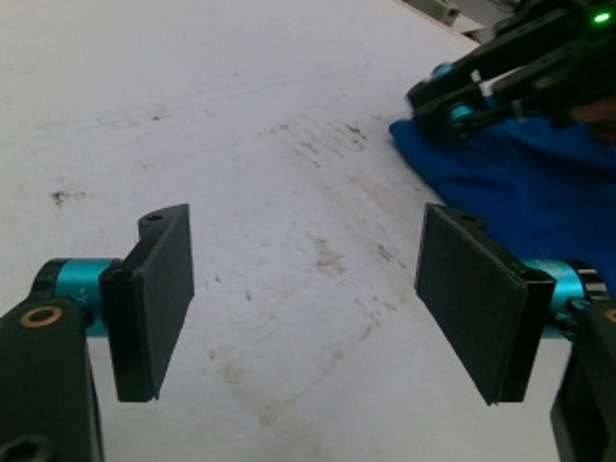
Query: Checking: how far is the surface at (141, 74) from the cloth at (536, 193)?
1) 0.471 m 2) 0.252 m
Result: 2
Query: Checking: how far is the surface at (395, 256) from the surface at (520, 83)?
1) 0.077 m 2) 0.123 m 3) 0.048 m 4) 0.030 m
Result: 2
Query: Checking: how far is the surface at (97, 224) from the surface at (62, 241)?
1) 0.027 m 2) 0.015 m
Result: 2
Query: Checking: how far is the surface at (220, 378) from the surface at (582, 241)?
1) 0.057 m 2) 0.443 m 3) 0.112 m 4) 0.223 m
Result: 4
Query: Could you estimate how far the surface at (141, 74) is from the camera?
1) 0.725 m 2) 0.505 m 3) 0.245 m 4) 0.352 m
Result: 3
Query: i need the depth for the cloth at (536, 193)
1) 1.179 m 2) 0.564 m 3) 0.269 m
Result: 3
Query: camera to the surface at (220, 378) distance pls
1) 0.135 m 2) 0.035 m 3) 0.069 m 4) 0.266 m
Result: 1
